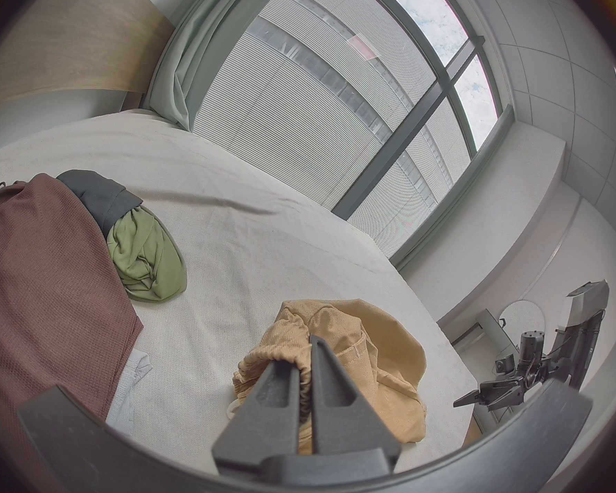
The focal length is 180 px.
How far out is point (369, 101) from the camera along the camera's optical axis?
3.398 feet

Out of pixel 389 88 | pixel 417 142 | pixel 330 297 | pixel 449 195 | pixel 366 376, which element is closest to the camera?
pixel 366 376

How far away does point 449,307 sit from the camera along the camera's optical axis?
58.63 inches

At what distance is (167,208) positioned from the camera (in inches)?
11.26

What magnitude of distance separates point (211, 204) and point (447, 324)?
244.7cm

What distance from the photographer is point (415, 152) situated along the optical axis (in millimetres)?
1296

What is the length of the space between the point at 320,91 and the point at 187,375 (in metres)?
1.368

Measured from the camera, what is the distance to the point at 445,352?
25.30 inches

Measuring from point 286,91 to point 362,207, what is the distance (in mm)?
1039

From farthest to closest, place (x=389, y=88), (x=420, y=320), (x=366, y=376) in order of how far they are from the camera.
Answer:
1. (x=389, y=88)
2. (x=420, y=320)
3. (x=366, y=376)

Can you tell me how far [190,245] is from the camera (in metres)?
0.270

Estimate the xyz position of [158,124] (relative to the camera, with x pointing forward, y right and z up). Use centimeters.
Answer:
(54.4, -65.6, 54.1)

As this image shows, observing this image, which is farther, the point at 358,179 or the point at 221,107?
the point at 358,179

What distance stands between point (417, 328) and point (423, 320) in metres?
0.176

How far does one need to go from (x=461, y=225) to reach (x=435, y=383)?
1871 millimetres

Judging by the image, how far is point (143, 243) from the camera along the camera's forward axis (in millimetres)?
174

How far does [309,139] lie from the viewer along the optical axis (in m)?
1.097

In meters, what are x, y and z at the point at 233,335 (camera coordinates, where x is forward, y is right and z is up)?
(0.212, -0.098, -0.118)

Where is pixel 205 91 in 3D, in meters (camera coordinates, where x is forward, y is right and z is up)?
(0.653, -0.516, 0.800)

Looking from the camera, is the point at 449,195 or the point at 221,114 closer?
the point at 221,114

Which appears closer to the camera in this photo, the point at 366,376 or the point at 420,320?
the point at 366,376

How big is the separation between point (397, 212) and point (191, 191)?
172.5cm

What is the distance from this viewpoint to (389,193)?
148.2 cm
